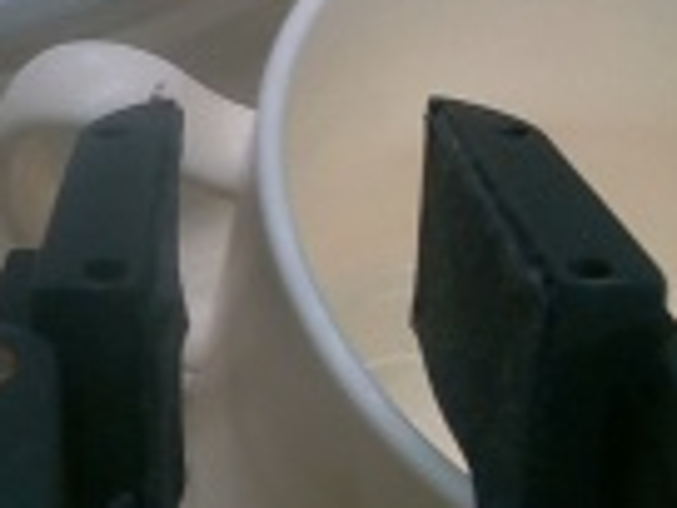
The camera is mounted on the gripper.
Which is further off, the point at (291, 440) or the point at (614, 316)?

The point at (291, 440), by depth.

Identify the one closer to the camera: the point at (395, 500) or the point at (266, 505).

I'd say the point at (395, 500).

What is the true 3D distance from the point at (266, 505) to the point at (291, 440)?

Around 0.039 metres, point to point.

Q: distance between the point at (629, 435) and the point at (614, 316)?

About 0.009 metres, straight-line.

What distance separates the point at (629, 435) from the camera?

0.080 metres, roughly.

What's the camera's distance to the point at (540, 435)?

Around 0.080 metres.

